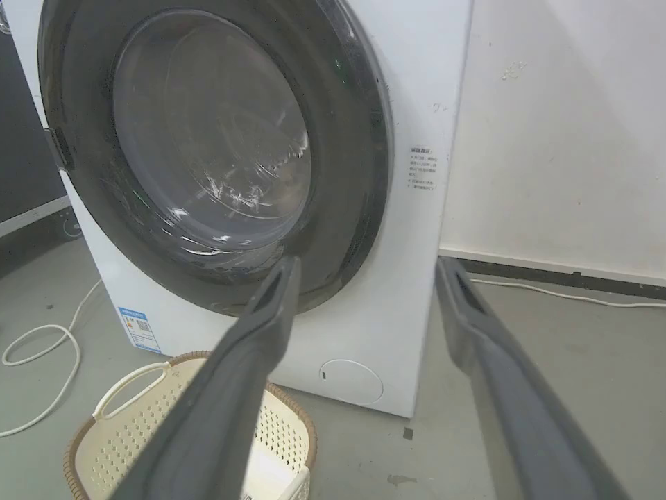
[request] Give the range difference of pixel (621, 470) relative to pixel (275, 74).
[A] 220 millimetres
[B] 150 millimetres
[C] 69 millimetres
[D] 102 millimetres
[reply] [D]
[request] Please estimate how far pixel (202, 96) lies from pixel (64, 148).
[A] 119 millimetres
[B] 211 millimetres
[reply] [B]
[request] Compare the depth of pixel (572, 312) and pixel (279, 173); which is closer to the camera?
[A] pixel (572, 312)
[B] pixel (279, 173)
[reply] [B]
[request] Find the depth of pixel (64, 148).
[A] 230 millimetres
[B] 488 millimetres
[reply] [B]
